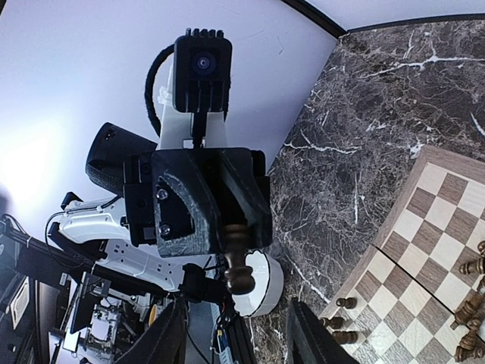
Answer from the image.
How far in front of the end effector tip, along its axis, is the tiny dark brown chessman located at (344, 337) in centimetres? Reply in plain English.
Around 8.0 cm to go.
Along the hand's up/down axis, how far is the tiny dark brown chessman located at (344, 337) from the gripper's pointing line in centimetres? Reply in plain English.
17.5 cm down in the tool frame.
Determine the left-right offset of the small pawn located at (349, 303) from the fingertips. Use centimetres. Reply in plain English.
13.9 cm right.
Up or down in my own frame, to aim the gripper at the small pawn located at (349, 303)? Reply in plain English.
Move down.
